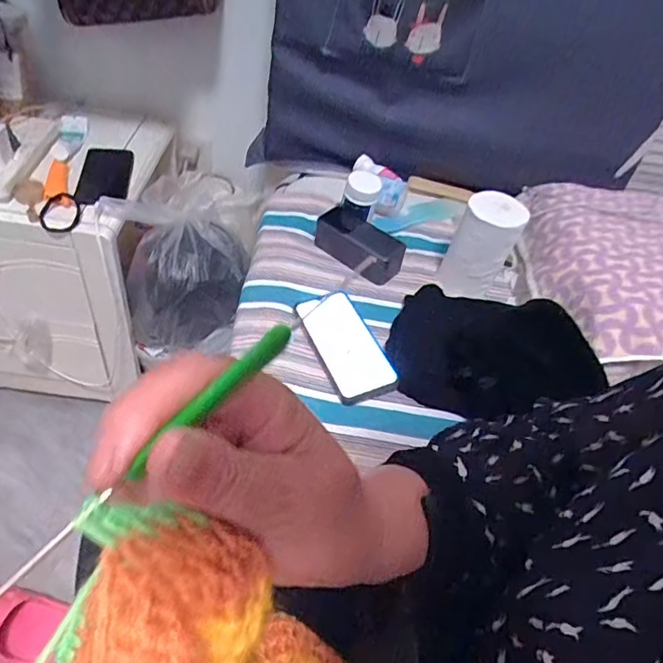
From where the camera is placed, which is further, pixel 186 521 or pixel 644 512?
pixel 644 512

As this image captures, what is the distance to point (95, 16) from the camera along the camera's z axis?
0.977 meters

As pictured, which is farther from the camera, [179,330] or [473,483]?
[179,330]

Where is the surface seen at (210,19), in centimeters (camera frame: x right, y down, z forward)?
(-24.7, -63.5, 104.2)

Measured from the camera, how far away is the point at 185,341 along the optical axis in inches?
39.63

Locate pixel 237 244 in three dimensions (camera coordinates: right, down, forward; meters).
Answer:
(-0.171, -0.157, 0.922)

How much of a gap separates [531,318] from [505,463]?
36.1cm

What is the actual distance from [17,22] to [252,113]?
0.490 metres

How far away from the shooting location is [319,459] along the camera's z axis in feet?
0.612

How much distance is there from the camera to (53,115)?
3.595ft

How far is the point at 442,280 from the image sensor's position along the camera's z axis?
2.500 feet

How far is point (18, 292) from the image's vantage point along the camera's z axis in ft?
3.018

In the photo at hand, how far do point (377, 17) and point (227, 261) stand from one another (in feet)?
1.546

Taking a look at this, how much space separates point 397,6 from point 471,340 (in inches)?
22.71

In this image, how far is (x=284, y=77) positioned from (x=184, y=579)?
0.968 m

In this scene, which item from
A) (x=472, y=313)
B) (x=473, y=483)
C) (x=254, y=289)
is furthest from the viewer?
(x=254, y=289)

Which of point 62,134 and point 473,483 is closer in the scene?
point 473,483

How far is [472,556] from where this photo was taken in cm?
26.3

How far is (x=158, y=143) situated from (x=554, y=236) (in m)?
0.784

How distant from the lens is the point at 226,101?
3.861ft

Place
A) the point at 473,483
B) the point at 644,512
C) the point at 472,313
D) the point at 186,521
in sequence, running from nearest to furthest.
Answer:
the point at 186,521 → the point at 644,512 → the point at 473,483 → the point at 472,313

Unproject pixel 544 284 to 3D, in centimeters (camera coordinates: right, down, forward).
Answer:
(28.9, -6.3, 70.6)

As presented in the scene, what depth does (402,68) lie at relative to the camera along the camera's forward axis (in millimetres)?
893
